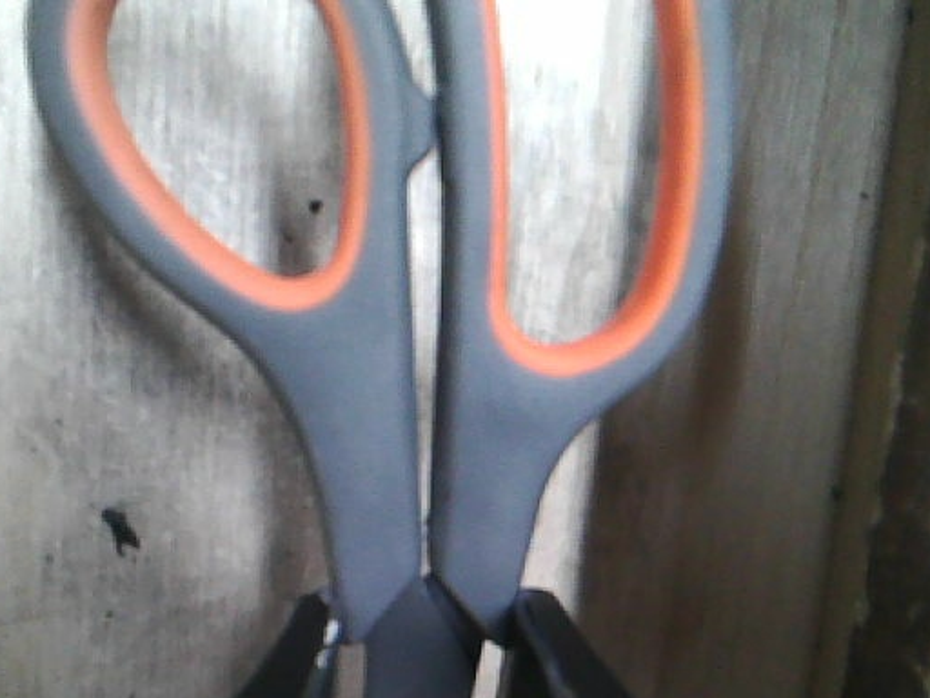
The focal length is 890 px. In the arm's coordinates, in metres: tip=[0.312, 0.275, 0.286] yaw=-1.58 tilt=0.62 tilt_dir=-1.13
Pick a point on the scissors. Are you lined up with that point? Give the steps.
Scissors: pixel (378, 364)
Where the gripper would land if it went straight down: (424, 659)
Gap right in the image ~ -0.007 m
Gap up in the image ~ 0.040 m
Image right, in the arm's axes = (cos(yaw), sin(yaw)) = (cos(-1.58), sin(-1.58)) = (-0.009, -1.000)
Image up, in the arm's axes = (-sin(yaw), cos(yaw)) = (1.000, -0.009)
Move = gap right * image right + gap up * image up = -0.007 * (-0.009, -1.000) + 0.040 * (1.000, -0.009) = (0.040, 0.007) m
Target = tip + move = (0.312, 0.275) + (0.040, 0.007) = (0.352, 0.282) m
Length of the move = sqrt(0.040**2 + 0.007**2) = 0.041 m
Lined up (within 0.02 m)? 0.041 >= 0.02, so no
